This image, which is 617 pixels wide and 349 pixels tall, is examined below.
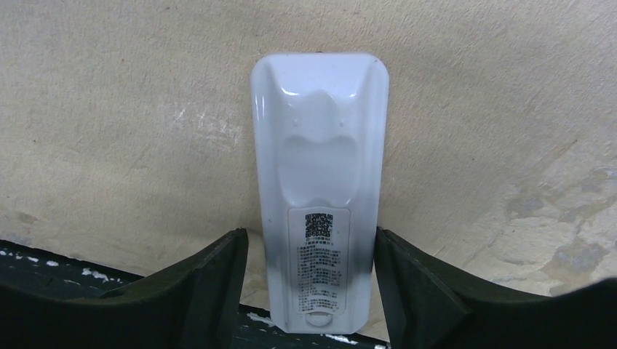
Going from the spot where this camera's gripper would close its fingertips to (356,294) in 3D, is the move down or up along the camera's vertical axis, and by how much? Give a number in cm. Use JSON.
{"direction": "down", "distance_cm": 2.7}

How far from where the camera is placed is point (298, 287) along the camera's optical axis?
142 mm

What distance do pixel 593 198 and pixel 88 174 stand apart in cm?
23.0

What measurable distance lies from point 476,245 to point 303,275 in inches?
3.38

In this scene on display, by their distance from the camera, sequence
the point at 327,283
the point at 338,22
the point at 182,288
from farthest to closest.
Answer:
the point at 327,283, the point at 338,22, the point at 182,288

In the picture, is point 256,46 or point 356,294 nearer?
point 256,46

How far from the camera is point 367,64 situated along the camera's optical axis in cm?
10.6

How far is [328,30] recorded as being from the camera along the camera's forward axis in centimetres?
11.6

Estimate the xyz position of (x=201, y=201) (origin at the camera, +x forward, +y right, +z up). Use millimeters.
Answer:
(147, -53, -10)

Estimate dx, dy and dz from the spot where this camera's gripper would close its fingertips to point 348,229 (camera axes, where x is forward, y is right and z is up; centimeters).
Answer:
(-2.1, 1.6, 0.6)

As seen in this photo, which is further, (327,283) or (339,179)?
(327,283)

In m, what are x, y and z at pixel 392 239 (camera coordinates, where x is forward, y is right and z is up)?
(0.125, 0.031, -0.024)

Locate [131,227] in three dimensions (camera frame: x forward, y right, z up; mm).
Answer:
(155, -90, -24)

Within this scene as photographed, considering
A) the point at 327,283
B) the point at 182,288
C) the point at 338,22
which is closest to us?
the point at 182,288

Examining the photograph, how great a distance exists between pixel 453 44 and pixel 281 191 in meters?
0.085

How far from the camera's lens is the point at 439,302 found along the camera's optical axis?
0.075m

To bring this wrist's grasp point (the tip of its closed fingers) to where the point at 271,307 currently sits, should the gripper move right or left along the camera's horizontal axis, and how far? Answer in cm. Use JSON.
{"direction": "left", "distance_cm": 1.9}

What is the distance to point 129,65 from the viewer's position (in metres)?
0.123

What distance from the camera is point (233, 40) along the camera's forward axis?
118mm

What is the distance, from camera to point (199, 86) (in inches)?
4.94

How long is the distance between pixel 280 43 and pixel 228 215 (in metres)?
0.080

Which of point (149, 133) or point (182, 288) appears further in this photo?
point (149, 133)

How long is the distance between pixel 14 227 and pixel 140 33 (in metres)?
0.122

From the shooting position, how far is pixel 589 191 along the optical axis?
0.140 meters

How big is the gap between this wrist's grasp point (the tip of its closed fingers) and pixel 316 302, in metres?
0.031

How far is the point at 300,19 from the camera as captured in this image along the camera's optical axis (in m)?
0.115

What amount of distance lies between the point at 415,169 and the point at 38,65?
160 millimetres
